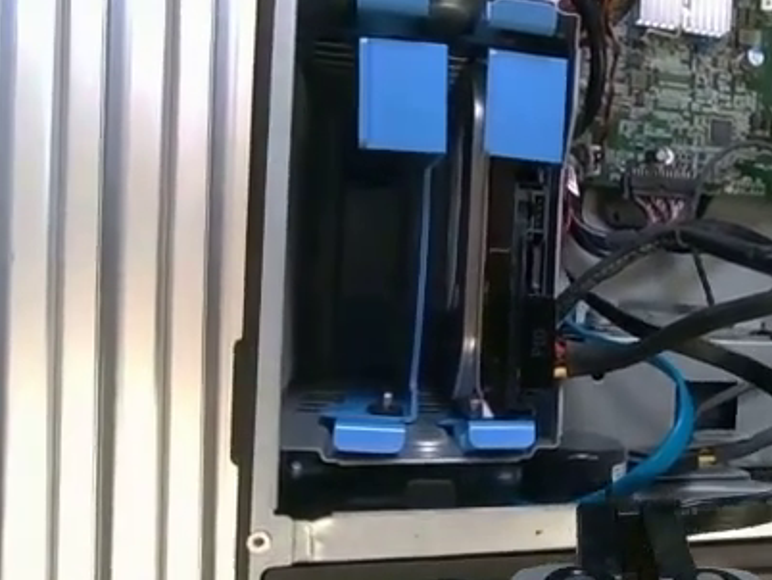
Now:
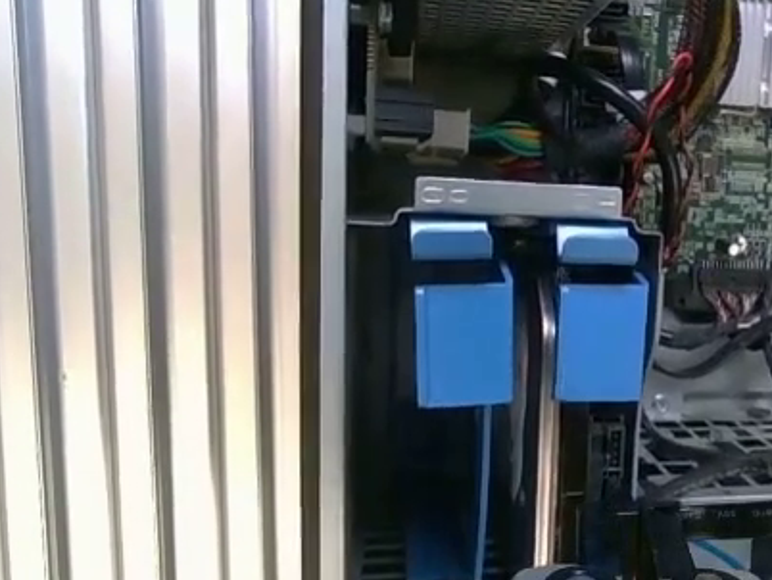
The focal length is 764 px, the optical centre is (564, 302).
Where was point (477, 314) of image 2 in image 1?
[414, 67]
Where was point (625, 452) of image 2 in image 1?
[549, 216]
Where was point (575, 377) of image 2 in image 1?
[501, 133]
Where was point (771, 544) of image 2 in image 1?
[694, 387]
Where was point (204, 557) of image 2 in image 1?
[144, 446]
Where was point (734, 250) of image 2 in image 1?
[663, 160]
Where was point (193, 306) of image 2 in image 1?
[147, 195]
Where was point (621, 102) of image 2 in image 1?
out of view
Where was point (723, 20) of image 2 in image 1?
out of view
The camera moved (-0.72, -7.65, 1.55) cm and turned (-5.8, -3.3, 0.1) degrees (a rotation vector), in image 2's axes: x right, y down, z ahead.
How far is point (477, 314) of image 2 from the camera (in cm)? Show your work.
In image 1: (414, 67)
Lens distortion: small
Corrected for the turn = (414, 67) rotated by (5.8, 3.3, -0.1) degrees = (454, -18)
Disparity in y = -18 - 314 = -332 px
Pixels from centre = -18 - 302 = -320 px
Depth = (focal length * move down - pixels from centre * move ahead) / disparity = (764 * (-7.65) - (-320) * 1.55) / (-332) = (-5844.6 - (-496)) / (-332) = -5348.6 / (-332) = 16.1 cm
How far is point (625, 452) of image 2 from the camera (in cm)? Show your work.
In image 1: (549, 216)
Lens distortion: small
Corrected for the turn = (549, 216) rotated by (5.8, 3.3, -0.1) degrees = (593, 136)
Disparity in y = 136 - 452 = -316 px
Pixels from centre = 136 - 302 = -166 px
Depth = (focal length * move down - pixels from centre * move ahead) / disparity = (764 * (-7.65) - (-166) * 1.55) / (-316) = (-5844.6 - (-257.3)) / (-316) = -5587.3 / (-316) = 17.7 cm
